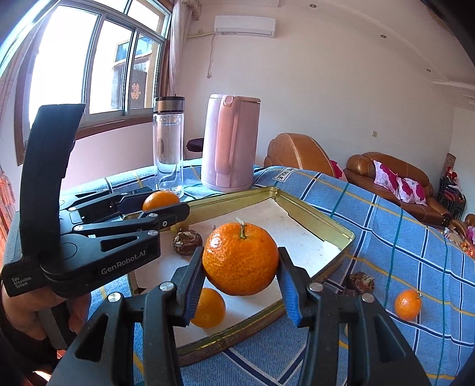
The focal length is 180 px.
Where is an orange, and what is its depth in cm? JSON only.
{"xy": [240, 255], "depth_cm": 9.1}
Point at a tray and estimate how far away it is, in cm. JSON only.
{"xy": [317, 244], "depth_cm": 27.5}
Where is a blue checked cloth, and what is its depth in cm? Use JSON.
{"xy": [393, 231], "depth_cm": 27.1}
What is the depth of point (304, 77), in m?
1.88
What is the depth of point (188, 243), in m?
0.22
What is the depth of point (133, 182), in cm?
38.7
